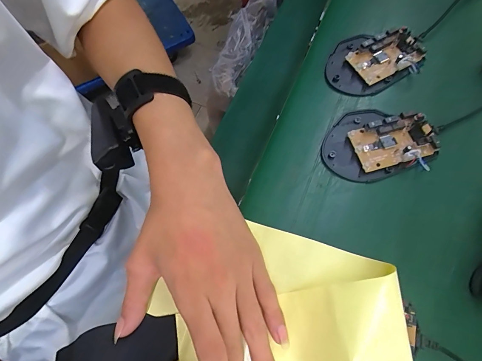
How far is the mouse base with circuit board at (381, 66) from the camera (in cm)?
31.5
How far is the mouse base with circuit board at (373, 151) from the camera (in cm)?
28.2
